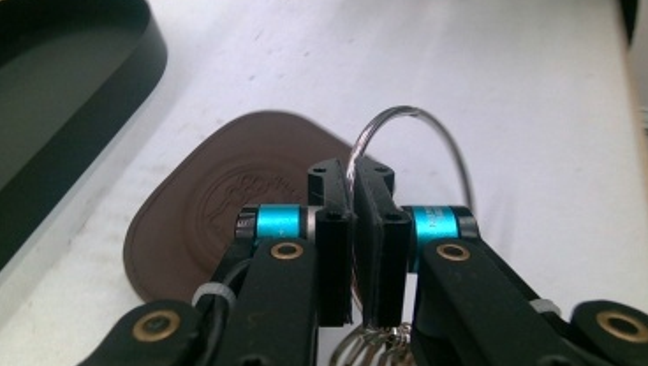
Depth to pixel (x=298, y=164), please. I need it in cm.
17.2 cm
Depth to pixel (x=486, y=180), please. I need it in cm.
19.3 cm
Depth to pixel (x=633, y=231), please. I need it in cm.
17.3 cm
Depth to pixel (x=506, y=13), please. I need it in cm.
27.6 cm
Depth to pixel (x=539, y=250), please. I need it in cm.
17.0 cm
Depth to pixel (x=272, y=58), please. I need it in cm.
26.3 cm
